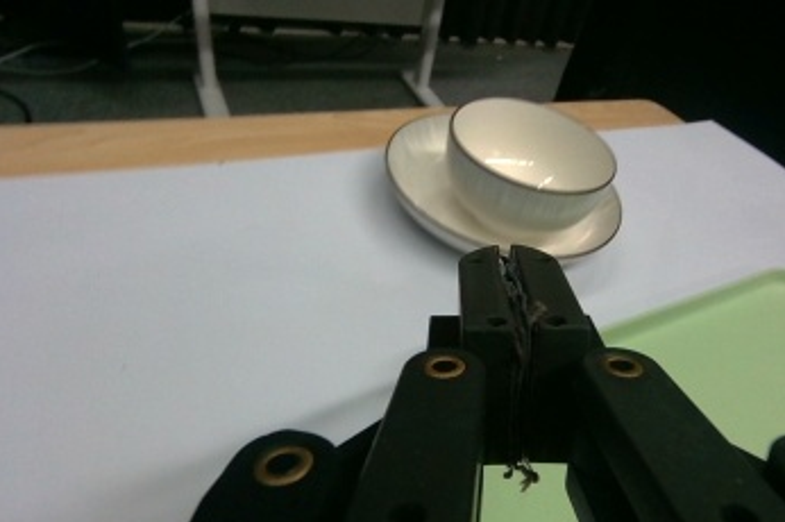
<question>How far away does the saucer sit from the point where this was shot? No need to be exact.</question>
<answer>Roughly 38 cm</answer>
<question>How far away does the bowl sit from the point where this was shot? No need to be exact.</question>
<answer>Roughly 37 cm</answer>
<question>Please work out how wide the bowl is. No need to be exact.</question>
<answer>Roughly 11 cm</answer>
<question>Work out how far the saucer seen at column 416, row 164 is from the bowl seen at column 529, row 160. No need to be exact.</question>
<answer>Roughly 9 cm</answer>
